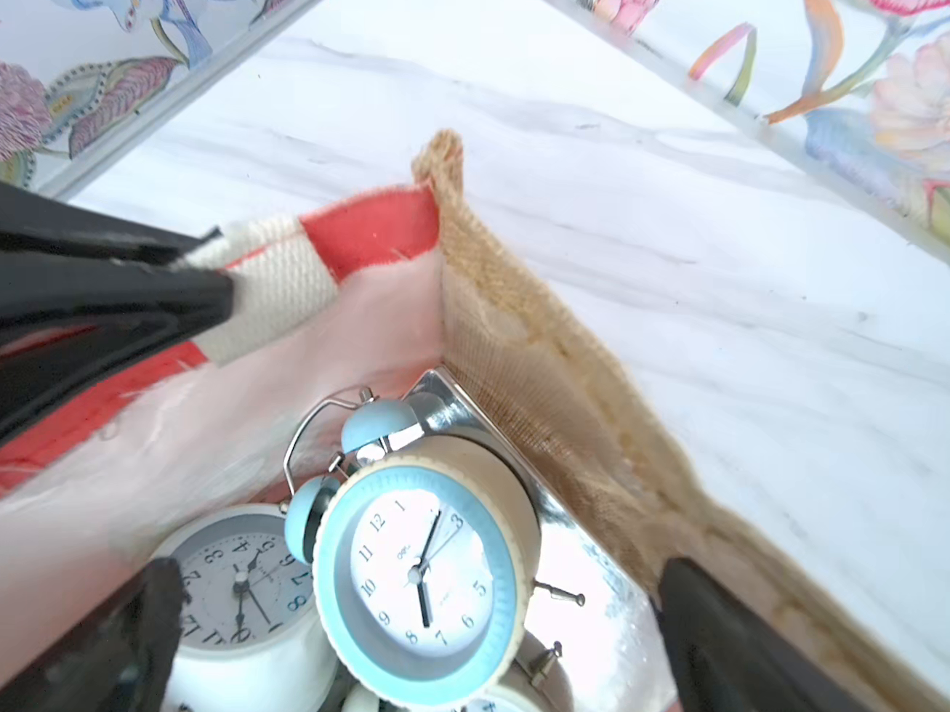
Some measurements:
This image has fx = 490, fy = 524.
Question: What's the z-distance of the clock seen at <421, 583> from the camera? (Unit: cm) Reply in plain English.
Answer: 17.7 cm, roughly.

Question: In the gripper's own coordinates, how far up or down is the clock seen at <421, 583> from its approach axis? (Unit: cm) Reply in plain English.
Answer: It's 7.3 cm down in the gripper's frame.

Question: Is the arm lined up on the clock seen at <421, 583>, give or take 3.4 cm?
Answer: nope

